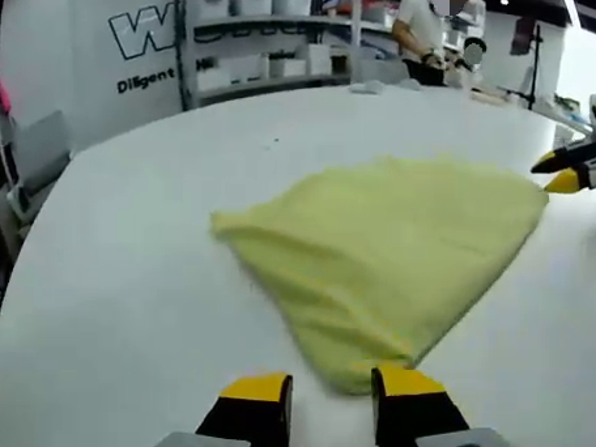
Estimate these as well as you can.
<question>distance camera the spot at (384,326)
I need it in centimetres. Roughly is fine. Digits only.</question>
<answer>15</answer>
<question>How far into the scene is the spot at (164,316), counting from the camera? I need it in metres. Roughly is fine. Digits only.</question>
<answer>0.18</answer>
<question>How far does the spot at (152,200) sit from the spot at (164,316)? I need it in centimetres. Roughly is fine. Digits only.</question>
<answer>20</answer>
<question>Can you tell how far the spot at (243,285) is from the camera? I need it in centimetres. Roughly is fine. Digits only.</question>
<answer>20</answer>
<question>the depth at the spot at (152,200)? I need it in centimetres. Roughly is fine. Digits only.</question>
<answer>33</answer>
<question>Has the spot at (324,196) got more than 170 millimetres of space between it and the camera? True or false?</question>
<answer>True.</answer>
